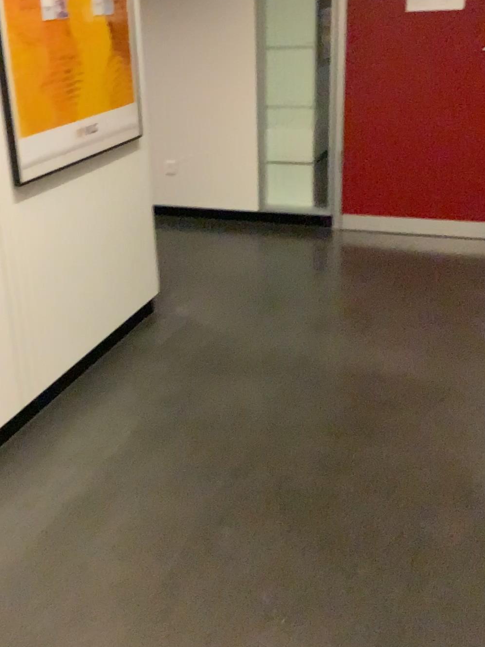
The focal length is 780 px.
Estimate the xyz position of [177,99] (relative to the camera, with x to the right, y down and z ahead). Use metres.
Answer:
(-0.41, -1.42, 4.85)

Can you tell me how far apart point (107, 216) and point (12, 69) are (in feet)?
2.84

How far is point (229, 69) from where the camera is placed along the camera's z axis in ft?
15.3

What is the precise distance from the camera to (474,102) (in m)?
4.30

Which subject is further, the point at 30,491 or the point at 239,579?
the point at 30,491

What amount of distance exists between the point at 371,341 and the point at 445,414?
63 centimetres

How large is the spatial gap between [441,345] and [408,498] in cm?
108

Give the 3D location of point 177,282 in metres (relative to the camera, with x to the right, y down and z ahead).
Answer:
(-0.34, -0.21, 4.03)

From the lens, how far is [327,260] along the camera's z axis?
428cm

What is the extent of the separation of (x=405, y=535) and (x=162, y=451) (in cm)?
83

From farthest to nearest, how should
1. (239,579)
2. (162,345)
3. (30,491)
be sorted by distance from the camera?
(162,345) → (30,491) → (239,579)

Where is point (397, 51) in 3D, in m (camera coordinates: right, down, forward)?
(0.87, -1.52, 4.33)

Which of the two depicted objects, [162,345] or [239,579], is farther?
[162,345]

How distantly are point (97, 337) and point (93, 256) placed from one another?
334 millimetres

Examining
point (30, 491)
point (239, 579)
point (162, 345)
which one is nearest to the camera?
point (239, 579)

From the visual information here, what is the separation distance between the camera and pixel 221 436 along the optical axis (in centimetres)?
270

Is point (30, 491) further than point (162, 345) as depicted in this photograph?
No

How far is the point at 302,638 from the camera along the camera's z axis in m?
1.89

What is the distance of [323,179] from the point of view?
15.7ft

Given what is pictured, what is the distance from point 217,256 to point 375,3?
5.43 ft

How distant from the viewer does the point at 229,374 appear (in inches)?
123

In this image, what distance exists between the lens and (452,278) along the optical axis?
157 inches

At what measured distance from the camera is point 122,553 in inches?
85.0
